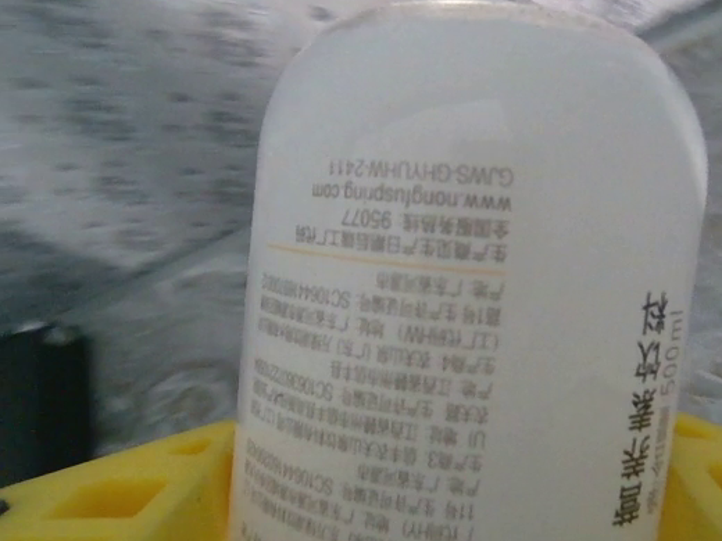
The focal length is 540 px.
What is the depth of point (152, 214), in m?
0.477
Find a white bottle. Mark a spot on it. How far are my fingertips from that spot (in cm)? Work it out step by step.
Where the fingertips would meet: at (430, 440), depth ≈ 9.3 cm
White bottle: at (482, 185), depth ≈ 6.4 cm
Forward = object depth - fingertip depth = 6.4 - 9.3 = -2.9 cm
Right of the fingertips ≈ 0.6 cm
Down from the fingertips ≈ -4.1 cm
Distance = √(forward² + right² + down²) = √((-2.9)² + 0.6² + (-4.1)²) = 5.1 cm
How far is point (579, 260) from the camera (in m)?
0.065
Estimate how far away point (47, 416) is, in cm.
46.8
